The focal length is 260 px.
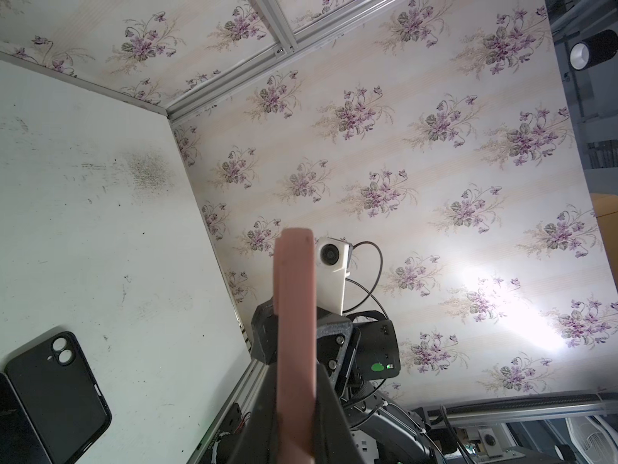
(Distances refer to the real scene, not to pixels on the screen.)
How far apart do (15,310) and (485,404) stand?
1027mm

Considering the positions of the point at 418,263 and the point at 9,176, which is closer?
the point at 9,176

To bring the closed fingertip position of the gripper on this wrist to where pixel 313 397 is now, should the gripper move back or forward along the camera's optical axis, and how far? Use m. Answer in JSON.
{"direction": "back", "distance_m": 0.023}

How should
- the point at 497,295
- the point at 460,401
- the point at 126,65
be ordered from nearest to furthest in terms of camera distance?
the point at 126,65 < the point at 497,295 < the point at 460,401

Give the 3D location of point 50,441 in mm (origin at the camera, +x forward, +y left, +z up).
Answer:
(312, 323, -244)

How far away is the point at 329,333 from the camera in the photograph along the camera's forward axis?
0.750ft

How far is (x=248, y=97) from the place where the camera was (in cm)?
73.8

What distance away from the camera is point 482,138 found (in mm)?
662

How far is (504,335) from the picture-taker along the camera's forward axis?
72.5cm

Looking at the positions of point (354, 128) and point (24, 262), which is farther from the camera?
point (354, 128)

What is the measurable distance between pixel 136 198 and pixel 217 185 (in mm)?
288

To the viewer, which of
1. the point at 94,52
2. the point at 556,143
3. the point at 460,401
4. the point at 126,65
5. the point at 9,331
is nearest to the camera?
the point at 9,331

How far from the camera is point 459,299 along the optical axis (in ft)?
2.409

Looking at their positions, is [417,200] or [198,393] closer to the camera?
[198,393]

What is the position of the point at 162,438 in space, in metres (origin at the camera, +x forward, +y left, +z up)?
(0.454, 0.261, -0.343)

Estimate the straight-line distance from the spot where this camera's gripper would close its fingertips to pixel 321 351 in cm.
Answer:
16.4

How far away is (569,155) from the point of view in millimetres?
636

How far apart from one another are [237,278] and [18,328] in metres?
0.551

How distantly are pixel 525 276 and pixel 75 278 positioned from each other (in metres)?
0.966

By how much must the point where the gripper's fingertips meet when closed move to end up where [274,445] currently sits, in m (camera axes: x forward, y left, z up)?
(-0.030, 0.003, 0.001)

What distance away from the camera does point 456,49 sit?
25.09 inches

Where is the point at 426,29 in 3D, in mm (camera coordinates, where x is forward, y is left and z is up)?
(639, -284, 456)

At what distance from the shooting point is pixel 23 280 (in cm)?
32.9

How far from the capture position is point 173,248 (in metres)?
0.597

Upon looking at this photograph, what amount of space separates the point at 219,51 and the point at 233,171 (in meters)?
0.291

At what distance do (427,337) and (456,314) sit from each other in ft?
0.329

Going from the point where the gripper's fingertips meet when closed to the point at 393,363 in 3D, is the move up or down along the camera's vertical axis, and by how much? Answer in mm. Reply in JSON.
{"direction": "down", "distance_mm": 92}
